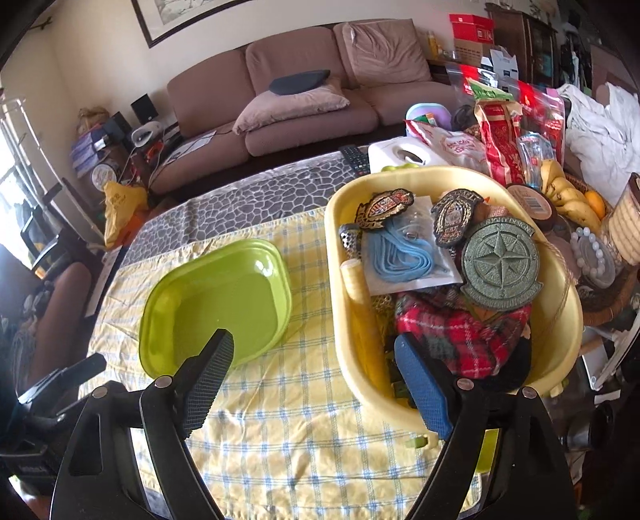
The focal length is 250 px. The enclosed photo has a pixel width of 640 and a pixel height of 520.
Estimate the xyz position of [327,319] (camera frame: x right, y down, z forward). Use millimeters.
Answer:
(18, 73, 334)

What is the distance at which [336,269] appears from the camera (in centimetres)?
19.1

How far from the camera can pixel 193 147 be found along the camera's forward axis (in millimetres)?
1105

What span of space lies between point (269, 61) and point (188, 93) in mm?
587

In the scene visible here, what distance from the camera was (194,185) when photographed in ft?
3.700

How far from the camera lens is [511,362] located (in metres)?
0.122

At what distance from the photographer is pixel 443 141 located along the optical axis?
0.446 meters

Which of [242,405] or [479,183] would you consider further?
[242,405]

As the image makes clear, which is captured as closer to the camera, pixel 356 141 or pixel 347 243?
pixel 347 243

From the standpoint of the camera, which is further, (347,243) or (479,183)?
(479,183)

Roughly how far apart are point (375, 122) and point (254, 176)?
2.205ft

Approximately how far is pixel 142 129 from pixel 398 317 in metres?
1.593

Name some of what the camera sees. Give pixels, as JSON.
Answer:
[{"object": "pale yellow plastic tub", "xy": [559, 333]}]

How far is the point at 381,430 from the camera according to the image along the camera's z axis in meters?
0.223

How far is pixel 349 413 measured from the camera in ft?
0.806

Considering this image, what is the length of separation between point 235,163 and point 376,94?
2.687ft

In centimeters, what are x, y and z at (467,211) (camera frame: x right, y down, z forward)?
(13.5, -4.8, 18.4)

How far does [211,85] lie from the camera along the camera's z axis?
1205 millimetres
